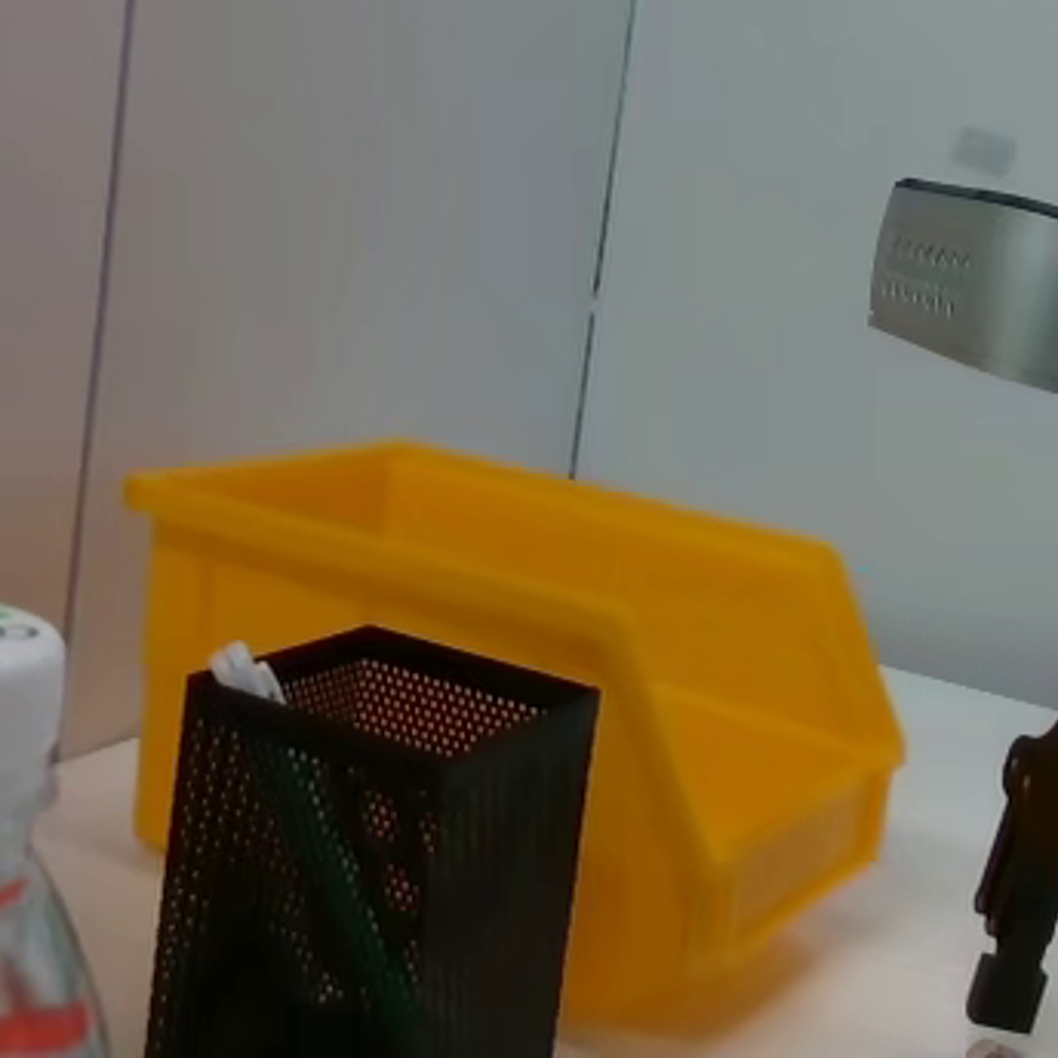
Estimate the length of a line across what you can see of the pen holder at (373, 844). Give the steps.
Real size ~ 9.7 cm
Opposite edges: (169, 831), (572, 880)
Size in the image = sqrt((572 - 169)**2 + (880 - 831)**2) = 406 px
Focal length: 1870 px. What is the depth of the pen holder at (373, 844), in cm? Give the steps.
Depth = focal length * real size / size in the image = 1870 * 9.7 / 406 = 44.7 cm
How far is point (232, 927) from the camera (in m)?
0.426
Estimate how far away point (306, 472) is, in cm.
64.5
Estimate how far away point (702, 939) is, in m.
0.501
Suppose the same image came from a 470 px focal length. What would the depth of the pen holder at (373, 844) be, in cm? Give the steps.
Depth = focal length * real size / size in the image = 470 * 9.7 / 406 = 11.2 cm
